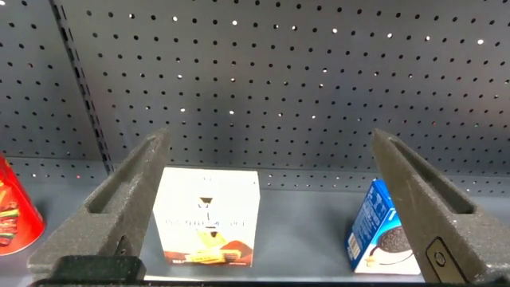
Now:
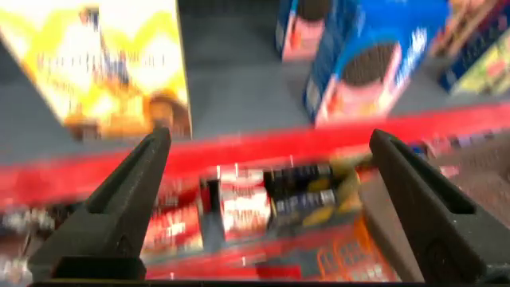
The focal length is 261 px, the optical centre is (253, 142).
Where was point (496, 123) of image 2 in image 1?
out of view
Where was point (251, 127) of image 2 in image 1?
out of view
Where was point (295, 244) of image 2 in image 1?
out of view
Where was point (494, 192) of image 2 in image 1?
out of view
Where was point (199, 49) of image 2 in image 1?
[272, 248]
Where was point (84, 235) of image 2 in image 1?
on the gripper
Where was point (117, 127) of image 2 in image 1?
out of view
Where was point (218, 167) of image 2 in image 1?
out of view
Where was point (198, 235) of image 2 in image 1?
out of view
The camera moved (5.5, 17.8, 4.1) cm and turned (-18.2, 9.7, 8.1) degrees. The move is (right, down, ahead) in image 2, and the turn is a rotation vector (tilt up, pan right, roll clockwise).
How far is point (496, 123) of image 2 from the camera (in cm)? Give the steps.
Same point in image 1: out of view, so can't triangulate
Depth by eye ≈ 39.8 cm
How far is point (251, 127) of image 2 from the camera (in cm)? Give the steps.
Same point in image 1: out of view, so can't triangulate
Depth by eye ≈ 30.4 cm
